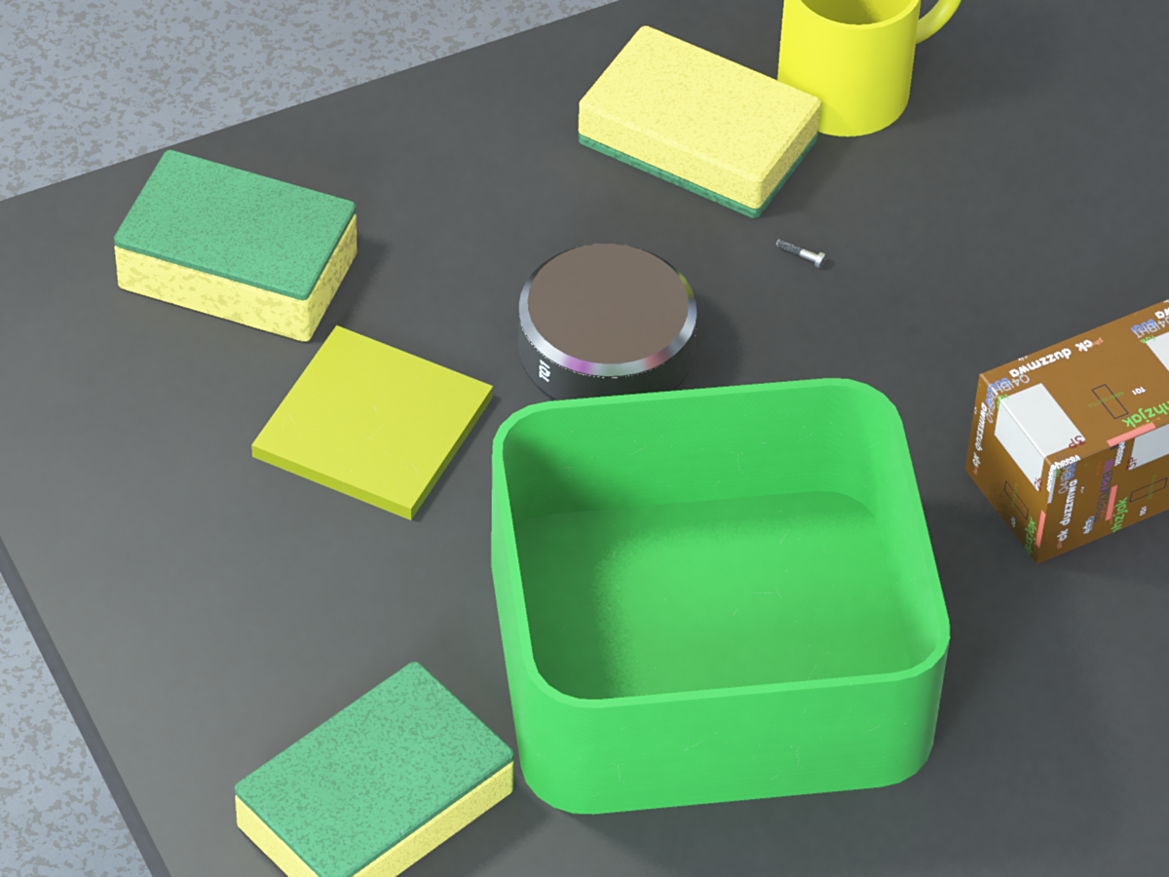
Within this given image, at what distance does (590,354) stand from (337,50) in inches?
45.60

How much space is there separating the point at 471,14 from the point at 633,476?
123.0cm

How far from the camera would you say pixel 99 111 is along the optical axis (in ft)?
9.716

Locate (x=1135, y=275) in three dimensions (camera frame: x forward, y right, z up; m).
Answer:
(1.982, 0.272, 0.081)

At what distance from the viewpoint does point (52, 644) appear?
1822 mm

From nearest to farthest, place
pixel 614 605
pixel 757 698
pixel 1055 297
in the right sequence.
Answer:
pixel 757 698 → pixel 614 605 → pixel 1055 297

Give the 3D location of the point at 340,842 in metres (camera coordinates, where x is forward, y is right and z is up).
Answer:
(1.719, -0.105, -0.173)

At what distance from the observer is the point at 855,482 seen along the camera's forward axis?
1.874m

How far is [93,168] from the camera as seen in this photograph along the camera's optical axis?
2925 millimetres

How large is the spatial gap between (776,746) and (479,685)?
14.8cm

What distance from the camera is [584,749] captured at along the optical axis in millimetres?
1731

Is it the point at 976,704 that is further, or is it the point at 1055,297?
the point at 1055,297

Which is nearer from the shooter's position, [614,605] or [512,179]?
[614,605]

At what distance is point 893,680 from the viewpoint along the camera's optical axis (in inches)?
67.75

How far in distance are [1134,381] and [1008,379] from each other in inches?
2.28

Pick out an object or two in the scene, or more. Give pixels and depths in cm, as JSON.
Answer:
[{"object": "tile", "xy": [372, 422], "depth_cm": 189.8}, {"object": "bolt", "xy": [803, 253], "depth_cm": 197.9}]

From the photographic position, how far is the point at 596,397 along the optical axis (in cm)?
190.3

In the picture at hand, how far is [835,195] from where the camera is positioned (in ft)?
6.601
